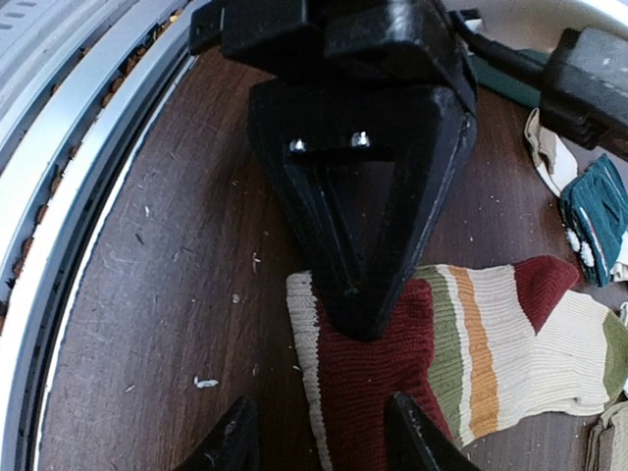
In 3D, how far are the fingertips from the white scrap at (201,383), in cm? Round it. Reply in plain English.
Straight-line range from the fingertips to the white scrap at (201,383): 4 centimetres.

